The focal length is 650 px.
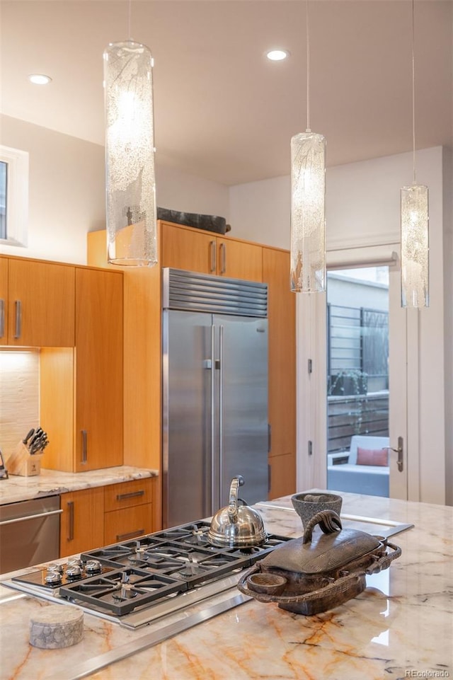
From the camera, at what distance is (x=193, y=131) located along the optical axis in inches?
153

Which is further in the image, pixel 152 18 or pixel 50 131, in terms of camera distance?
pixel 50 131

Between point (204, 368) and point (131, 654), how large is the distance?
260cm

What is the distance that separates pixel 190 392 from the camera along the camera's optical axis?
369 centimetres

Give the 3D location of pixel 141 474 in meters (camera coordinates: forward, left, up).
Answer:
(3.48, 0.46, -0.72)

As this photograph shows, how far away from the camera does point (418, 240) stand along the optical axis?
214 cm

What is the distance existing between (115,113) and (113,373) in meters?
2.62

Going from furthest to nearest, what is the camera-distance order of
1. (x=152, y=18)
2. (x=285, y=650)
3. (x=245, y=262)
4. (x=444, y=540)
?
(x=245, y=262) → (x=152, y=18) → (x=444, y=540) → (x=285, y=650)

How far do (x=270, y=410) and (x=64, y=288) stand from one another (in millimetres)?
1703

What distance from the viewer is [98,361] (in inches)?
144

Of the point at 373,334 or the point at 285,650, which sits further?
the point at 373,334

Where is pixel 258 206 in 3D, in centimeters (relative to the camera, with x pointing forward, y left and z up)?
(498, -25, 103)

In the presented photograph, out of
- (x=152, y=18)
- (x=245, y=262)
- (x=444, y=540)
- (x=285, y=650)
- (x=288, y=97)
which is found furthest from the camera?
(x=245, y=262)

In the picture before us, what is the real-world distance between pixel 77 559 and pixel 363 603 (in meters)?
0.77

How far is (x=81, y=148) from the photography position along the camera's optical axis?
157 inches

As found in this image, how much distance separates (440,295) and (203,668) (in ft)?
10.9

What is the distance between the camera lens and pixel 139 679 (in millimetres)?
1131

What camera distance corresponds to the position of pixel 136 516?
3475mm

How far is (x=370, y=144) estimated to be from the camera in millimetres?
4098

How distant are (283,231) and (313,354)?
950mm

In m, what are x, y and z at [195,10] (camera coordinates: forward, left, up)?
(2.53, 0.12, 1.29)

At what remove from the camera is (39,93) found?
3324 millimetres

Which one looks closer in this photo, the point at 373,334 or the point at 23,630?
the point at 23,630
